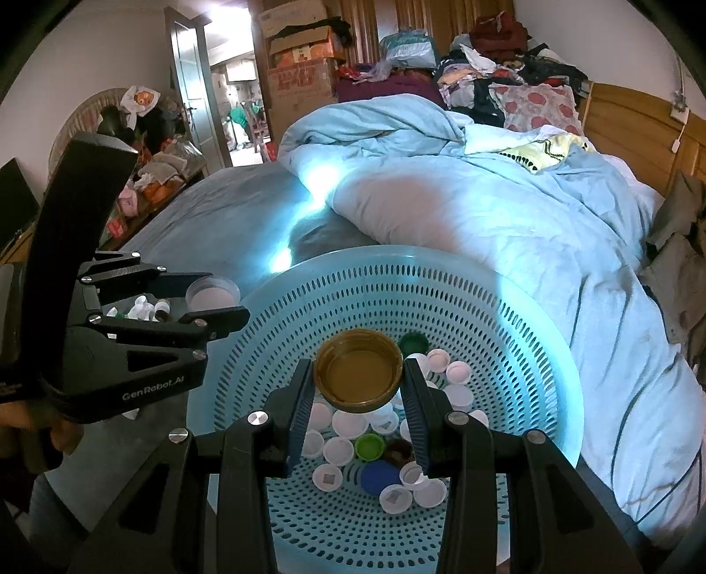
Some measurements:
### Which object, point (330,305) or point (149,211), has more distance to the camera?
Point (149,211).

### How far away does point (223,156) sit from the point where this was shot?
215 centimetres.

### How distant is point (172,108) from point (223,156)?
88 centimetres.

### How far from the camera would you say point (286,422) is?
8 centimetres.

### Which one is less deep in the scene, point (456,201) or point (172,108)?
Point (456,201).

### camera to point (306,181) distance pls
68 centimetres.

